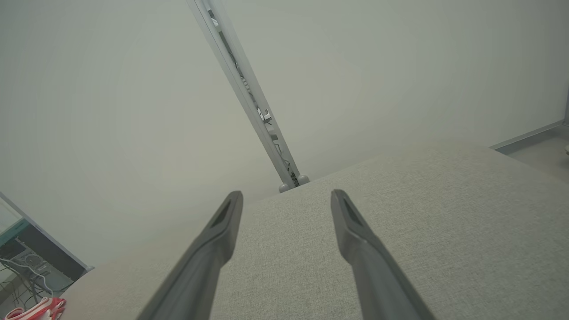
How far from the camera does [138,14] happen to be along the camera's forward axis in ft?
1.817

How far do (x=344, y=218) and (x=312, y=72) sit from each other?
64.2cm

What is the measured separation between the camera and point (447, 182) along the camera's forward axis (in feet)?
1.064

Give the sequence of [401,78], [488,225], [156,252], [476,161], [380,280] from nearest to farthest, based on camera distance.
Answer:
[380,280]
[488,225]
[476,161]
[156,252]
[401,78]

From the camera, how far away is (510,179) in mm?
286

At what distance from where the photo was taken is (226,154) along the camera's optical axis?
74.7 cm

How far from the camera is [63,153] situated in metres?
0.711

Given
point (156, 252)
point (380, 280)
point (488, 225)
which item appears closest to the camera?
point (380, 280)

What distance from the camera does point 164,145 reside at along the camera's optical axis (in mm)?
723

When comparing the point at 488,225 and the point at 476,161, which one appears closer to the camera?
the point at 488,225

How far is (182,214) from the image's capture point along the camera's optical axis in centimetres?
85.0

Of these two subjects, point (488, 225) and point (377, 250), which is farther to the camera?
point (488, 225)

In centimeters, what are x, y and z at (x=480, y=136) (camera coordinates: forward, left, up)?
(73.6, -67.7, 14.4)

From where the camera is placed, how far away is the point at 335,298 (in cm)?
24.2

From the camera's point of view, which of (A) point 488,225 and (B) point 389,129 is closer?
(A) point 488,225

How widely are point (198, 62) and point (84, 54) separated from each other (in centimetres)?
31.6

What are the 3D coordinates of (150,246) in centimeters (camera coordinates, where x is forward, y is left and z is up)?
(55.4, 34.2, -17.5)

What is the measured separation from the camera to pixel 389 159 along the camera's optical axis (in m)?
0.442

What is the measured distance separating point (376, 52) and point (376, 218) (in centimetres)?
52.8

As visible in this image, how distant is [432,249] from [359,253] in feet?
0.747

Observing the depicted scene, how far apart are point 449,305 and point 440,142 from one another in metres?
0.341

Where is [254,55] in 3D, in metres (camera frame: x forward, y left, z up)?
(0.617, 0.085, 0.347)

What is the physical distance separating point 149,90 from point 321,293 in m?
0.708
